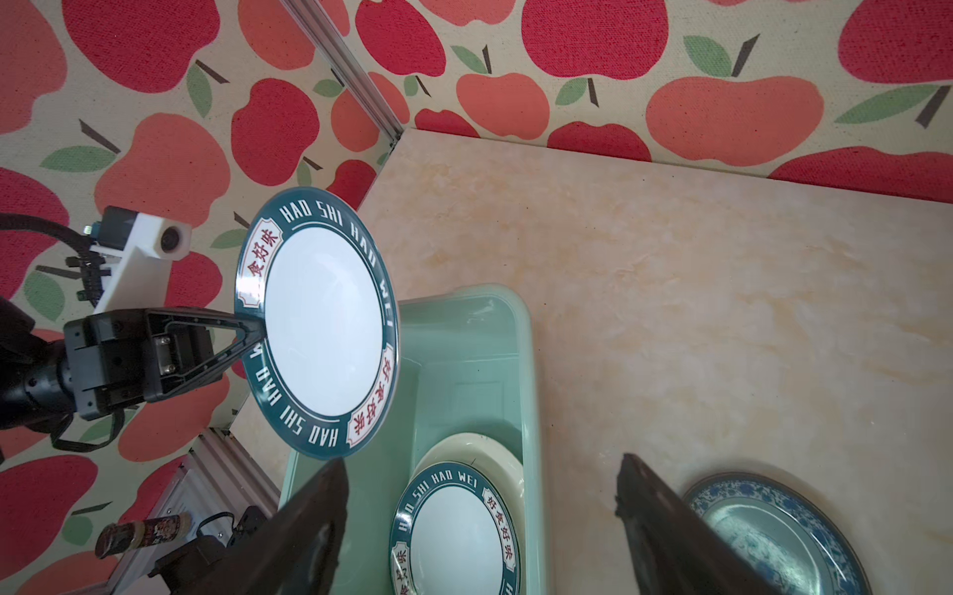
How much approach distance remains between the fingertips and the mint-green plastic bin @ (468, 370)? 0.340m.
need to line the fingers up with the mint-green plastic bin, which way, left or right? Left.
